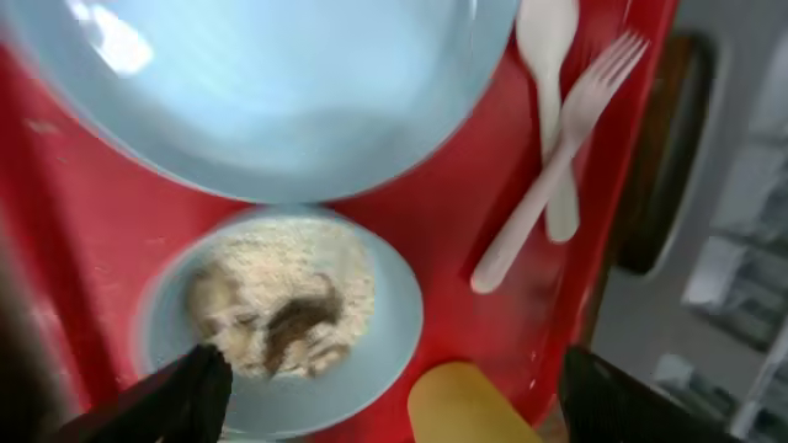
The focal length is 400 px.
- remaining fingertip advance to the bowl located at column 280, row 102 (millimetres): 114
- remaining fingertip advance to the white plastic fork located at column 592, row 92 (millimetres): 153
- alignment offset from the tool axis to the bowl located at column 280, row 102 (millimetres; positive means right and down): (-51, -42)
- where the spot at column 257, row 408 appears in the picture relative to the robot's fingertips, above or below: below
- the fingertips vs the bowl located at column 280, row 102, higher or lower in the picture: lower
